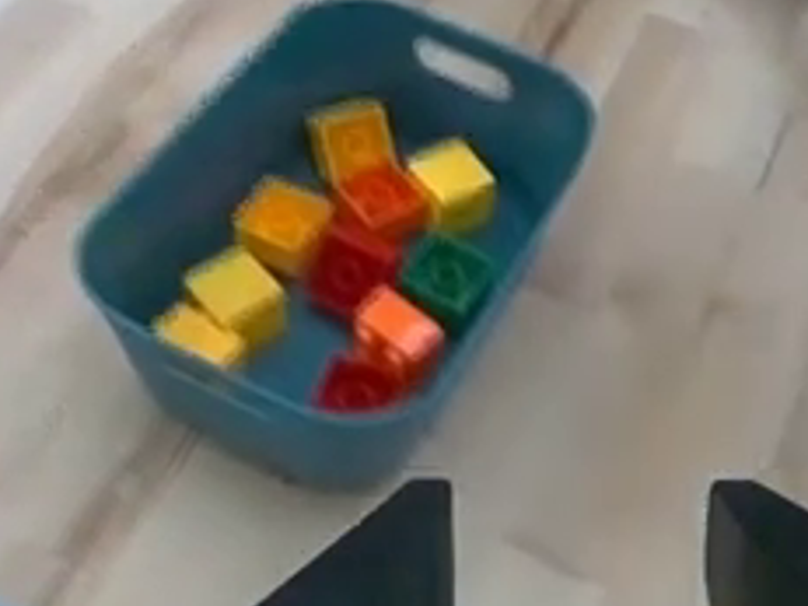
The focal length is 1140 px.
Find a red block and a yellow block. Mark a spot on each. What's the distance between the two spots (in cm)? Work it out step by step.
Red block: pixel (358, 260), depth ≈ 49.3 cm
Yellow block: pixel (452, 176), depth ≈ 51.6 cm
Difference in the image plane ≈ 5.6 cm
Depth difference = 51.6 - 49.3 = 2.3 cm
Total distance = √(difference in the image plane² + depth difference²) = √(5.6² + 2.3²) = 6.1 cm
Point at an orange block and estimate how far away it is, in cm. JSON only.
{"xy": [397, 334], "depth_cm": 46.2}
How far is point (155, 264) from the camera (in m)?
0.464
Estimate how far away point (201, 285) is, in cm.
46.5
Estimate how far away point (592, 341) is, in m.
0.512
